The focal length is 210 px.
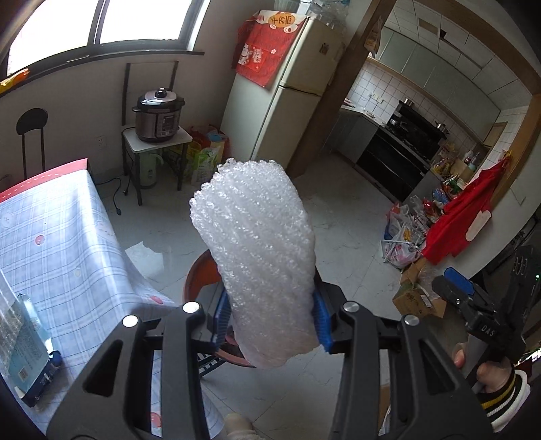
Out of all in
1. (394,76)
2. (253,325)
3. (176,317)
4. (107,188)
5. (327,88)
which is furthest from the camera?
(394,76)

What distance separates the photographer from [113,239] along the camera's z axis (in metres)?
0.292

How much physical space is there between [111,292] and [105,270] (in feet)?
0.128

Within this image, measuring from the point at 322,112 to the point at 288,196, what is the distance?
5.552 feet

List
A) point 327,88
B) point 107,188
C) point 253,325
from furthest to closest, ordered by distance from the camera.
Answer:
point 327,88
point 107,188
point 253,325

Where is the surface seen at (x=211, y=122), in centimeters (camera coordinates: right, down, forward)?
(-50.5, -80.8, 160.4)

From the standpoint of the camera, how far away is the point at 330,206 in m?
1.950

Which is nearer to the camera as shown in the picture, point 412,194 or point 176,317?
point 176,317

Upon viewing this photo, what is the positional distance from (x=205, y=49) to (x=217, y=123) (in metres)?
0.701

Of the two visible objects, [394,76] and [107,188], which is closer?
[107,188]

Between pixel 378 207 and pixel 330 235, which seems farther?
pixel 378 207

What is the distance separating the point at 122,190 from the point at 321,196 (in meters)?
1.755

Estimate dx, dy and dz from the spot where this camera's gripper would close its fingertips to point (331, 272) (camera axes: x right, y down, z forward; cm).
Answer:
(43.2, 35.7, 126.8)

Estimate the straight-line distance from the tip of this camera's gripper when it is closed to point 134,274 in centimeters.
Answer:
28.6

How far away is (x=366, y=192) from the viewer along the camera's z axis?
98.66 inches

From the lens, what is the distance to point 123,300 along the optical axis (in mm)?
209

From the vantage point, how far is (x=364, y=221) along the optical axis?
2.006 meters

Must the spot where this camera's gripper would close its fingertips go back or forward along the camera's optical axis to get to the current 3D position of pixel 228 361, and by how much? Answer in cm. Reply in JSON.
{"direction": "forward", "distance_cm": 13.5}

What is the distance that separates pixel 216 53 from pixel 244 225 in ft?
5.274

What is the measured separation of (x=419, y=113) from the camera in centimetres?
227.6

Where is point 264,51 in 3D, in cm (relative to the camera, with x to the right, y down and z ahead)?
(-4.2, -105.4, 102.1)

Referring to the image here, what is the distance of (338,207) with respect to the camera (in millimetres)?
1994

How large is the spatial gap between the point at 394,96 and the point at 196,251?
340.2cm

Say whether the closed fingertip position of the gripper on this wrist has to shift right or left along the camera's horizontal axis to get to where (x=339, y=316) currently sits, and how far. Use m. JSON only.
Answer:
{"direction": "right", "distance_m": 0.028}

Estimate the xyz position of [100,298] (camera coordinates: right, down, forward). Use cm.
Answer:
(-23.5, 11.2, 20.0)

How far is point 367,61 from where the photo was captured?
7.834 feet

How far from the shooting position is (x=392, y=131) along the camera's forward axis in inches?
93.43
